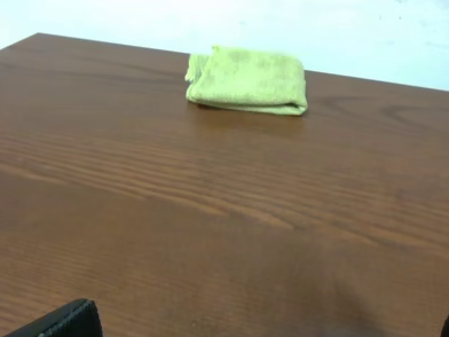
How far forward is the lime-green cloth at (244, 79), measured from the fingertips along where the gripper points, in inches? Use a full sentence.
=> For the fingertips to be even with the lime-green cloth at (244, 79), the arm must advance 16.4 inches.
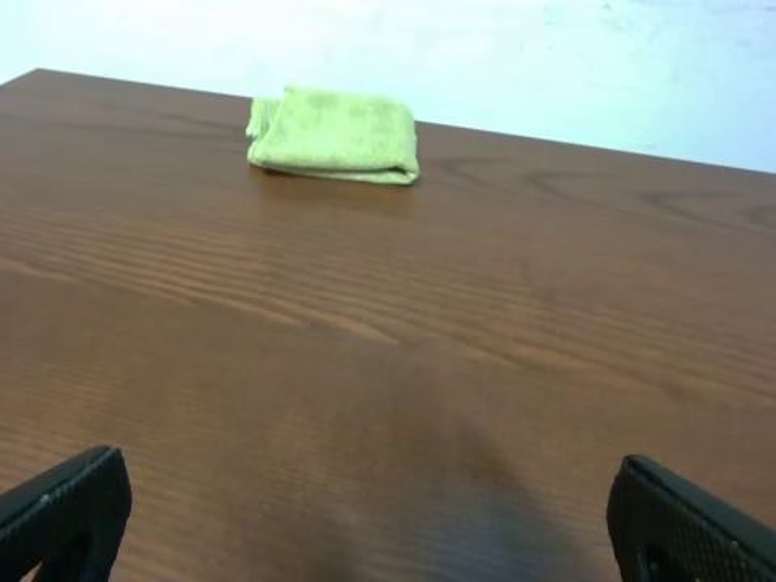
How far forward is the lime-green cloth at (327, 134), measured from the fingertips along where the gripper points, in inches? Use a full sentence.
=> For the fingertips to be even with the lime-green cloth at (327, 134), the arm must advance 16.3 inches.
